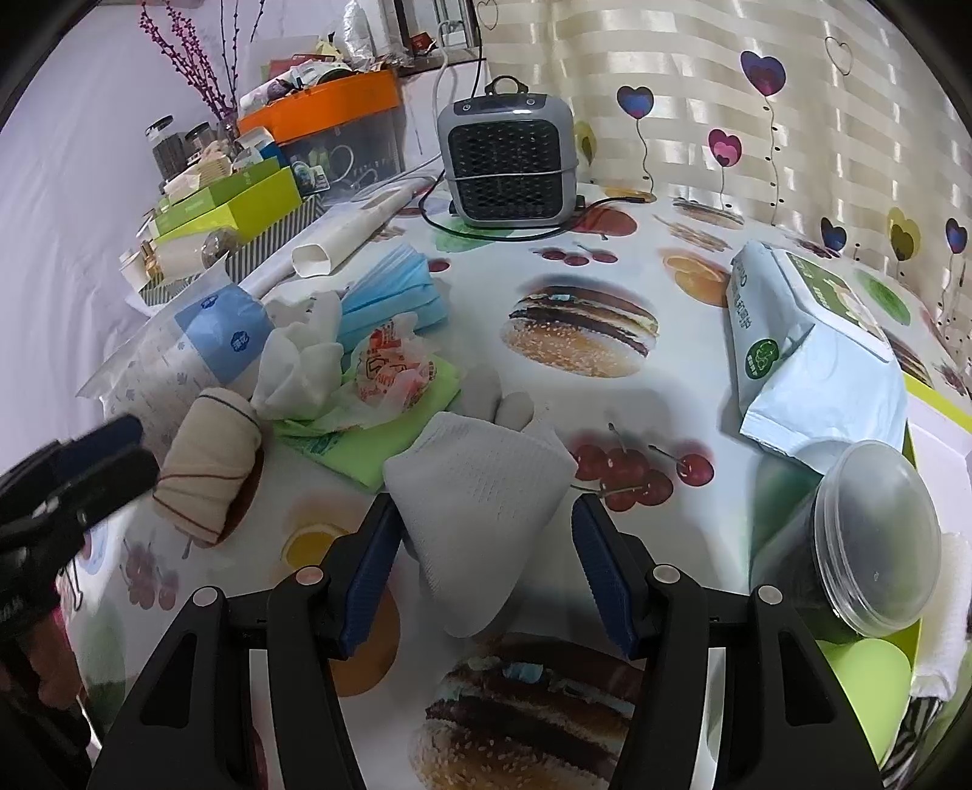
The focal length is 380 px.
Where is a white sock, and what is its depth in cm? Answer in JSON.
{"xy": [480, 505], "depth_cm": 10.9}
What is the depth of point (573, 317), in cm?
22.9
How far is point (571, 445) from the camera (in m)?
0.17
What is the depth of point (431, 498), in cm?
10.9
